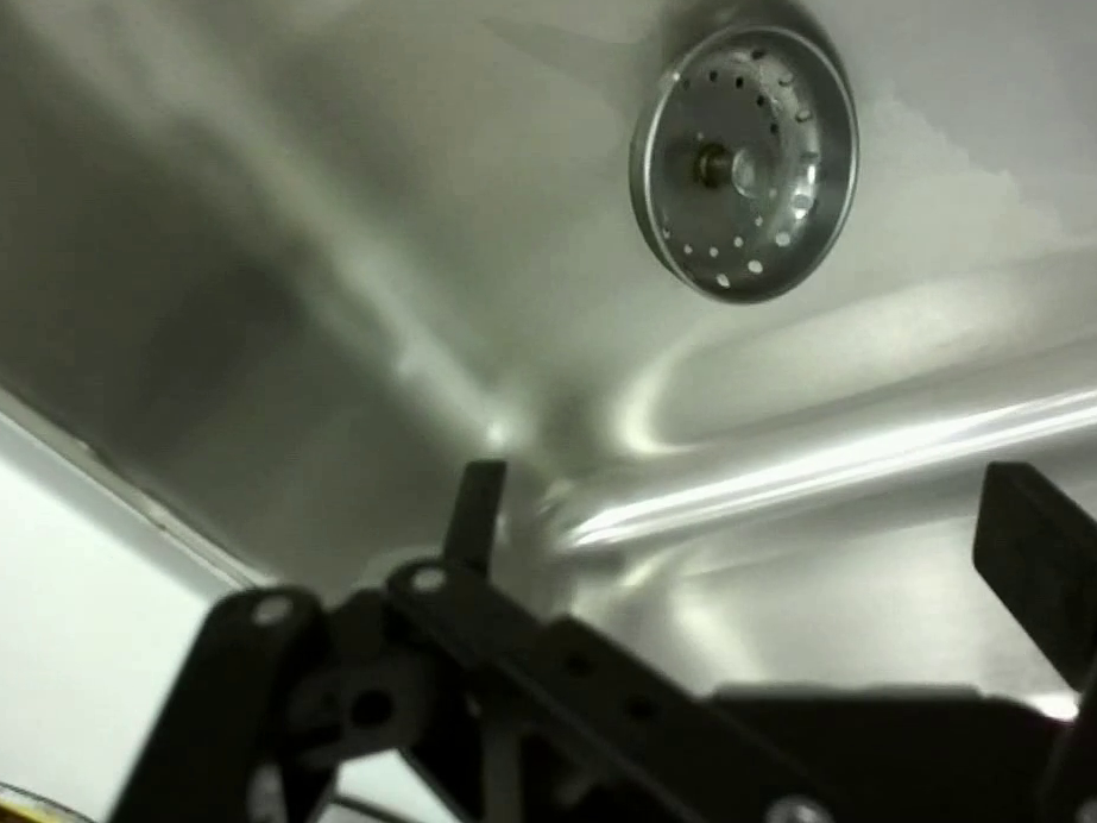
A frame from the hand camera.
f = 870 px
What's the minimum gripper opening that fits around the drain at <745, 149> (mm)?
73 millimeters
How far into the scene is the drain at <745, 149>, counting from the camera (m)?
0.286 meters
